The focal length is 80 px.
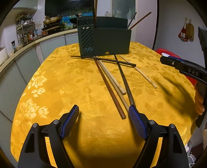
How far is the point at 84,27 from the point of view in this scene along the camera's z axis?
20.4 cm

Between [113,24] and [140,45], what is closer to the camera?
[113,24]

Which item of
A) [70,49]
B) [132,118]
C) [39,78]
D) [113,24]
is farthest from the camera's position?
[70,49]

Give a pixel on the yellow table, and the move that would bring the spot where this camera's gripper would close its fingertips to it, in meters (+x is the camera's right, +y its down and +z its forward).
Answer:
(64, 90), offset (-0.086, -0.024, 0.034)

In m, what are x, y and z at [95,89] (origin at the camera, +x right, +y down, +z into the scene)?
(-0.017, 0.007, 0.169)

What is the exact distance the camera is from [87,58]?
0.283 metres

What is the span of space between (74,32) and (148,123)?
101.8 cm

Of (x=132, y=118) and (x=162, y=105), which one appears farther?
(x=162, y=105)

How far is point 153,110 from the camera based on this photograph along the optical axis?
0.127 m

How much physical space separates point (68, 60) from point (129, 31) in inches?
10.49

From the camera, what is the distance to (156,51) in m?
0.648

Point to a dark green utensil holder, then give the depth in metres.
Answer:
(104, 40), 0.257 metres

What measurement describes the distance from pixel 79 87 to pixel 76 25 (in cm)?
120.2

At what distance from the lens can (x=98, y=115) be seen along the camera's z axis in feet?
0.411

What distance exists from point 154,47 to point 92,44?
2281mm

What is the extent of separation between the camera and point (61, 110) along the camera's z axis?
0.127 m

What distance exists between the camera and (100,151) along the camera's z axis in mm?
82

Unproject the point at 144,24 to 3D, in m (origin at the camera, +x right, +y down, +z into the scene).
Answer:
(0.446, -0.664, 0.592)

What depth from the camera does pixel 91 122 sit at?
0.115m
